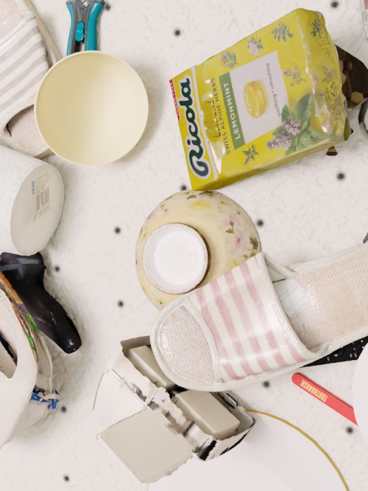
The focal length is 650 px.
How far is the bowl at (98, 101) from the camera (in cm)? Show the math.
Edges: (91, 50), (91, 166)
Physical span ≈ 12.4 cm
Span in pixels = 166 - 50 = 116 px
Distance = focal length × physical span / span in pixels = 650 × 12.4 / 116 = 69.5 cm
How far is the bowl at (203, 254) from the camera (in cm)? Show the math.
Edges: (138, 280), (251, 218)
Physical span ≈ 13.2 cm
Span in pixels = √((251 - 138)² + (280 - 218)²) = 129 px
Distance = focal length × physical span / span in pixels = 650 × 13.2 / 129 = 66.5 cm
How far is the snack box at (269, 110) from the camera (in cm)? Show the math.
Edges: (179, 130), (341, 69)
Physical span ≈ 16.1 cm
Span in pixels = √((341 - 179)² + (130 - 69)²) = 173 px
Distance = focal length × physical span / span in pixels = 650 × 16.1 / 173 = 60.5 cm
